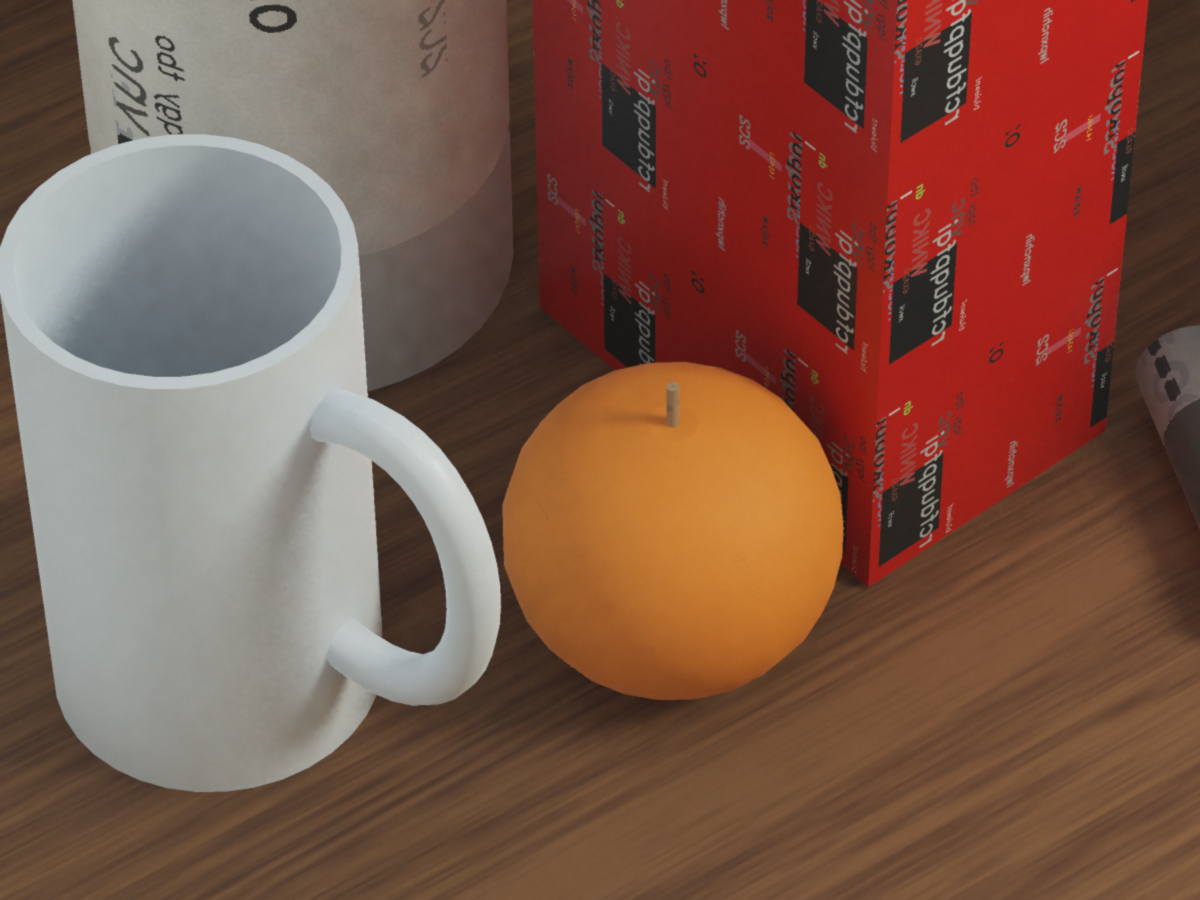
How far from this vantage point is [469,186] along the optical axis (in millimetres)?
1002

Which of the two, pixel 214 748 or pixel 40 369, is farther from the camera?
pixel 214 748

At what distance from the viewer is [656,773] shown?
0.953m

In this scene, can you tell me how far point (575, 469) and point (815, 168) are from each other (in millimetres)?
74

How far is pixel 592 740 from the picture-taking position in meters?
0.959

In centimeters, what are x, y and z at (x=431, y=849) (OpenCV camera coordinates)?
(-3.2, 7.7, 94.1)

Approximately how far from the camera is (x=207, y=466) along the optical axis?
2.895ft

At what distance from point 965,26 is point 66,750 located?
0.230 meters

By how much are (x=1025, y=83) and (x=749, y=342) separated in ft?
0.299

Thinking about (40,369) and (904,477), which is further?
(904,477)

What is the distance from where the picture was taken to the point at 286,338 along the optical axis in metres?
0.940

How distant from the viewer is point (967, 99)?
0.902 m

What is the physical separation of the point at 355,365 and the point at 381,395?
0.409 ft

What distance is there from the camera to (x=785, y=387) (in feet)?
3.183

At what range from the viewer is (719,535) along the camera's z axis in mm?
923

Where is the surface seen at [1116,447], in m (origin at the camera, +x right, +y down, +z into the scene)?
(0.107, -0.001, 1.010)

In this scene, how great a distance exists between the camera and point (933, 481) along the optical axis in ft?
3.204

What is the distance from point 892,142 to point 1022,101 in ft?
0.115

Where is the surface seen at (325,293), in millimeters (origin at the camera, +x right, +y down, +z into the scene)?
(-52, -29, 919)

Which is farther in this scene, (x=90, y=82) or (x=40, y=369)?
(x=90, y=82)

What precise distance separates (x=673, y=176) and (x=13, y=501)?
6.08 inches
